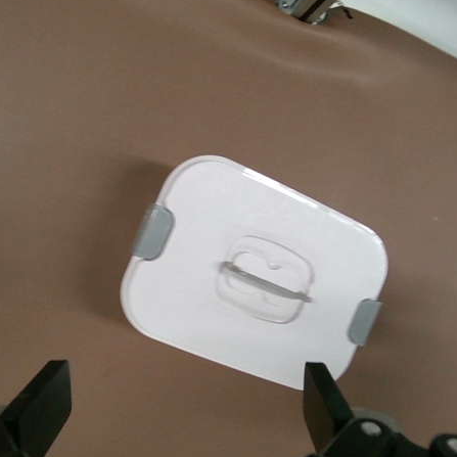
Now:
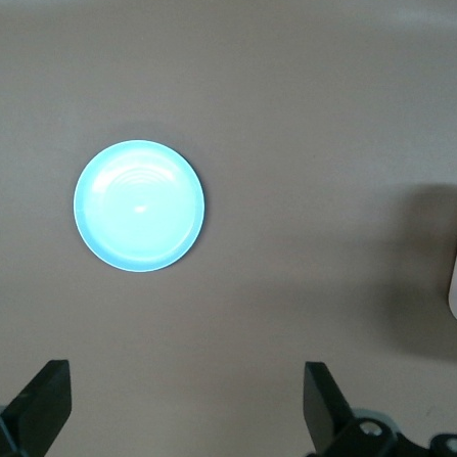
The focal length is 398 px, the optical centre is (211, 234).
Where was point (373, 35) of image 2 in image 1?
[125, 10]
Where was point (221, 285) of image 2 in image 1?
out of view
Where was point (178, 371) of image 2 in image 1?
out of view
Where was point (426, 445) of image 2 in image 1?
on the gripper
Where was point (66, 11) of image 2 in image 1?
out of view
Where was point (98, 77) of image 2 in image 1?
out of view
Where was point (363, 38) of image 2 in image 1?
[115, 9]
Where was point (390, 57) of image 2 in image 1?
[136, 35]
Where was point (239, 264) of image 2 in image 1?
out of view
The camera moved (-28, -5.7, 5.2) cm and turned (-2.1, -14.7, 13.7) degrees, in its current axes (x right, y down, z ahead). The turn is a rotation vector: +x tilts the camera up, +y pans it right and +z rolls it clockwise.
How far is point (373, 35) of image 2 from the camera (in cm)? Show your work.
Match in image 1: (125, 10)
Lens distortion: small
With the camera's turn undone = (125, 10) rotated by (2.1, 14.7, -13.7) degrees = (176, 14)
Parallax in x = 176 − 373 = -197 px
Pixels from centre = 176 − 211 = -35 px
Depth = (focal length × move right − pixels from centre × move ahead) / parallax = (398 × (-28) − (-35) × 5.2) / (-197) = (-11144 − (-182)) / (-197) = -10962 / (-197) = 55.6 cm
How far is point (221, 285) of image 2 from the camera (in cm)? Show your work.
Match in image 1: out of view, so can't triangulate
Estimated depth ≈ 58.3 cm
